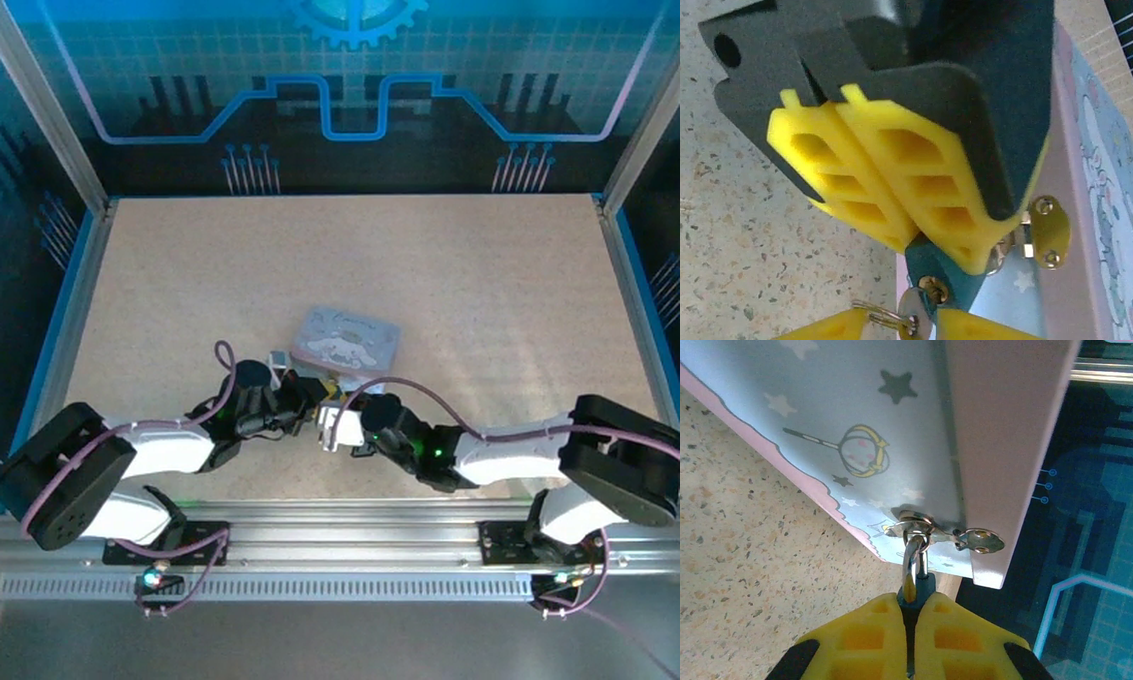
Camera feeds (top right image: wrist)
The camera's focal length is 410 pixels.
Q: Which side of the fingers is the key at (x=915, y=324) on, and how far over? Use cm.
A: Right by 0.3 centimeters
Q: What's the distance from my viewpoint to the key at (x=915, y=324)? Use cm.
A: 9.5 centimeters
